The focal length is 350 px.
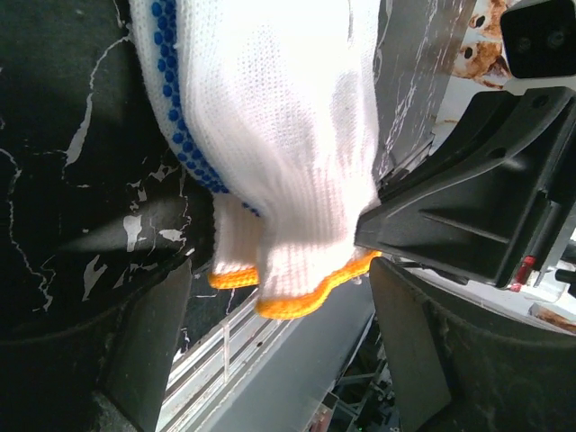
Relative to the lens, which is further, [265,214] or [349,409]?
[349,409]

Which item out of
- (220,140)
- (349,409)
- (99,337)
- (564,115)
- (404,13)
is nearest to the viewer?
(99,337)

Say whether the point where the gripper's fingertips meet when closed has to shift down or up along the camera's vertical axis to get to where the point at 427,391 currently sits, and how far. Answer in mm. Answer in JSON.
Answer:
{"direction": "down", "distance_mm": 26}

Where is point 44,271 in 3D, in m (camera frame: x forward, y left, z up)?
(0.098, 0.067, -0.015)

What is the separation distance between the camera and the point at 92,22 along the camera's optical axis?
0.276 ft

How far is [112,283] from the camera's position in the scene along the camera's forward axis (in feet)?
0.40

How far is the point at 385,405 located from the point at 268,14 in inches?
146.00

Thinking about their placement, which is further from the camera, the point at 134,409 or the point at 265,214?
the point at 265,214

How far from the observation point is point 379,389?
125.05 inches

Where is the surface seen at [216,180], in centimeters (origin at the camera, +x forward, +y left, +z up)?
(12.7, 2.3, 1.4)

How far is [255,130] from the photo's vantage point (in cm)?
11.6

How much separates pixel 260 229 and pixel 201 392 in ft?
0.43

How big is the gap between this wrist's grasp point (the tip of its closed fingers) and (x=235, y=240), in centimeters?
2.1

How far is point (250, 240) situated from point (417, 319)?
0.08m

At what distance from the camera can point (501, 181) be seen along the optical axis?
0.592 ft

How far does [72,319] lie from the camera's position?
0.08 m

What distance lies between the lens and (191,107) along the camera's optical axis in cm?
10.0

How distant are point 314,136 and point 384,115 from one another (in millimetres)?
225

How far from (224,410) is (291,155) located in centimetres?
21.9

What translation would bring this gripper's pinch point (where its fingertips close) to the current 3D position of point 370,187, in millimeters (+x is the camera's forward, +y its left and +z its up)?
(17, -43, 33)

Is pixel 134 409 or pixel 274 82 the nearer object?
pixel 134 409

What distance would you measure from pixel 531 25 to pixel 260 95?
176mm

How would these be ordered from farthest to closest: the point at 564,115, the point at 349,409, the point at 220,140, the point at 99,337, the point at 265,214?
the point at 349,409
the point at 564,115
the point at 265,214
the point at 220,140
the point at 99,337

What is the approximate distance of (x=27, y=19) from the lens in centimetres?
7.4

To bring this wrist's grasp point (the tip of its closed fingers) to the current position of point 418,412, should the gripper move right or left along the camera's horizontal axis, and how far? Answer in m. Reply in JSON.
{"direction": "right", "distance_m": 0.039}

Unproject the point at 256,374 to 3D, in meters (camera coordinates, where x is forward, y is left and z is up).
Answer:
(0.296, 0.020, -0.131)

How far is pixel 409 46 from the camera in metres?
0.32
